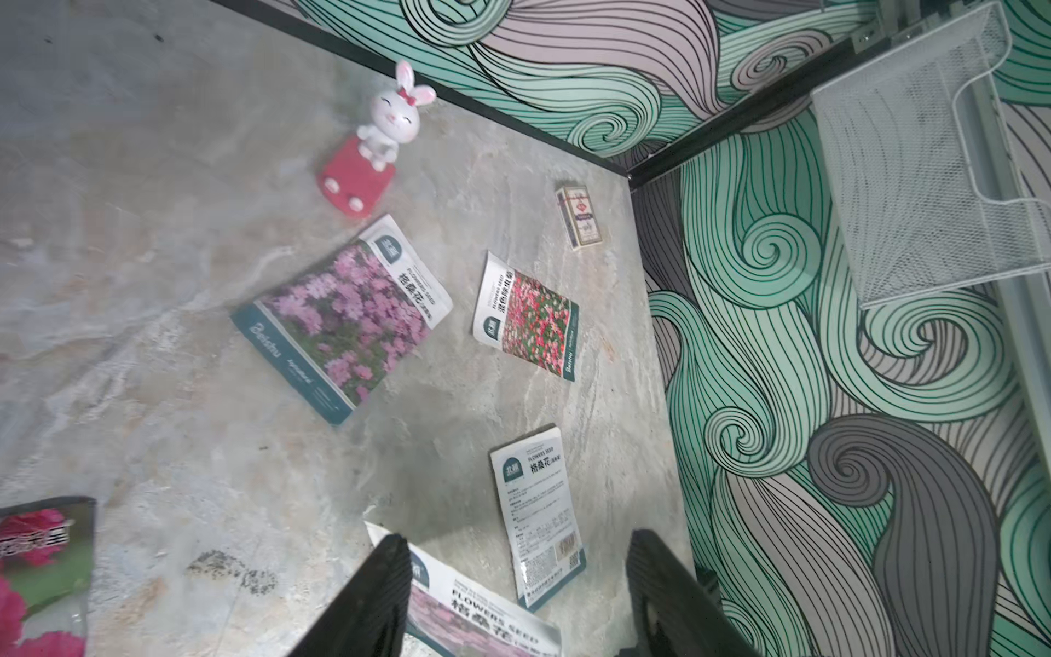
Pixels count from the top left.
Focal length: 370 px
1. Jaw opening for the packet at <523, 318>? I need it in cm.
approx. 10.2 centimeters
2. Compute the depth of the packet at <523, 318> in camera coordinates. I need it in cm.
approx. 47.4 centimeters
